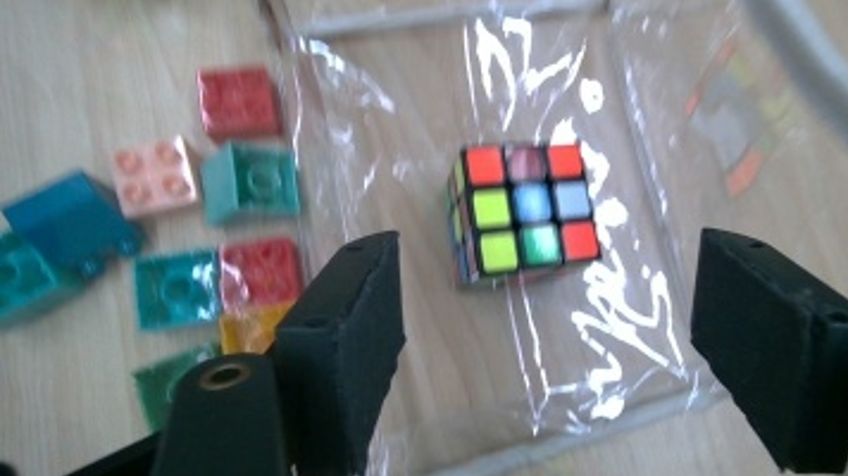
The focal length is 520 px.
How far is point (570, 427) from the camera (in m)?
0.259
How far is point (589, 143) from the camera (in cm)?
29.9
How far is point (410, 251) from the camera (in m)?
0.266
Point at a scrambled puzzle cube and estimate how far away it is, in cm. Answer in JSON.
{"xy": [520, 205], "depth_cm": 22.1}
